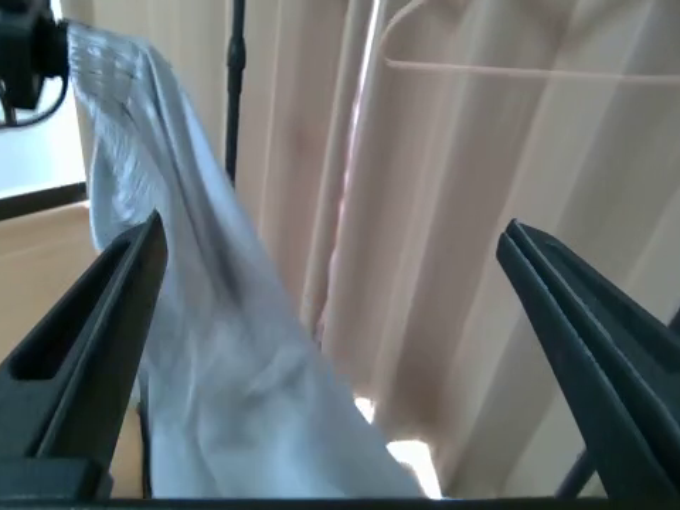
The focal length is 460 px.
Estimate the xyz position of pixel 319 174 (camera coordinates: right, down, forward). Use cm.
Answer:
(-4.2, -15.8, 91.3)

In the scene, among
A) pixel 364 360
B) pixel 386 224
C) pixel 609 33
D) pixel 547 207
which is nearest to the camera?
pixel 609 33

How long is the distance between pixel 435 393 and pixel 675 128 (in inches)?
24.13

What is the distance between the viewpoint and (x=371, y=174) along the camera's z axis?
32.82 inches

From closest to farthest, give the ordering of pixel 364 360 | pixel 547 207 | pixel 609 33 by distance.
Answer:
pixel 609 33 → pixel 547 207 → pixel 364 360

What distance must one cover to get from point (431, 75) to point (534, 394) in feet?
1.86

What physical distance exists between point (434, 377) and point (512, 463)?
21.7cm

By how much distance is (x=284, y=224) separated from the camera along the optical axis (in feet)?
3.30

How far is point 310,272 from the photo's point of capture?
103.6 cm

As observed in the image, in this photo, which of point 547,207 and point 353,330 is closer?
point 547,207

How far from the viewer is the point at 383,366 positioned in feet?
3.42

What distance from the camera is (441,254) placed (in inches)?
32.64

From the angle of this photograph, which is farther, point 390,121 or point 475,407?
point 475,407

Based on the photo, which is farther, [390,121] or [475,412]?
[475,412]

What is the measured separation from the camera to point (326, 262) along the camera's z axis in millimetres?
1016

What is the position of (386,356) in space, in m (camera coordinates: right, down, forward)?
(0.099, 0.223, 1.024)

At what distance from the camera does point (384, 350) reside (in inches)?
40.13

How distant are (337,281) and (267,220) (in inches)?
8.21

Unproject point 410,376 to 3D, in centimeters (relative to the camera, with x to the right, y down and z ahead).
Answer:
(14.6, 25.7, 99.0)

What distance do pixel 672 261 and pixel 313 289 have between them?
0.66m

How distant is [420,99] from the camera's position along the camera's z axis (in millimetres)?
735

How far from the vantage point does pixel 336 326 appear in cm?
107.0

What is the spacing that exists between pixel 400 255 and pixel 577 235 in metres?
0.31
